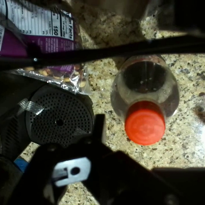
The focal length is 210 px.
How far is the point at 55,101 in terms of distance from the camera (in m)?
0.348

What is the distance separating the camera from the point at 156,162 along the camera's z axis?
0.408 metres

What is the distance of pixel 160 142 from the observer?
1.290ft

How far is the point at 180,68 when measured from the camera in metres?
0.343

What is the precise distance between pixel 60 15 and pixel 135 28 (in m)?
0.119

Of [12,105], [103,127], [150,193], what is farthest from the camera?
[12,105]

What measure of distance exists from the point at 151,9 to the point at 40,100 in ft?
0.749

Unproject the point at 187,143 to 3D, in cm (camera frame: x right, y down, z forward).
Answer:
(16.1, 7.8, 38.4)

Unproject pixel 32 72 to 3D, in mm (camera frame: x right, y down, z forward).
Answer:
(-85, -37, 266)

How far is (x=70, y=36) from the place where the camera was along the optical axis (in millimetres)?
301

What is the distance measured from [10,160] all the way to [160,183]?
0.189 m

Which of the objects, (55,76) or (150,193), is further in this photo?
(55,76)

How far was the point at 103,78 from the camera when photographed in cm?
37.1

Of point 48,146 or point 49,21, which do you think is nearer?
point 48,146

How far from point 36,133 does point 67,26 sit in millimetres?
188

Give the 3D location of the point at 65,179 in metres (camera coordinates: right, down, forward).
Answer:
(-0.020, 0.042, 0.116)

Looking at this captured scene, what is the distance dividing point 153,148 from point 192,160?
0.081 metres

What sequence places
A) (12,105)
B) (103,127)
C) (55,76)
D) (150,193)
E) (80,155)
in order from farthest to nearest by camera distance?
(55,76) > (12,105) > (103,127) > (80,155) > (150,193)

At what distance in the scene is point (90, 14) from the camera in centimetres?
34.4

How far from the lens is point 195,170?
0.309 feet

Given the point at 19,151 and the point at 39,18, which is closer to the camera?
the point at 39,18

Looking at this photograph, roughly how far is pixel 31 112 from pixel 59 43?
0.433 ft

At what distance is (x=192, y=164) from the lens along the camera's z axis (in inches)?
15.64
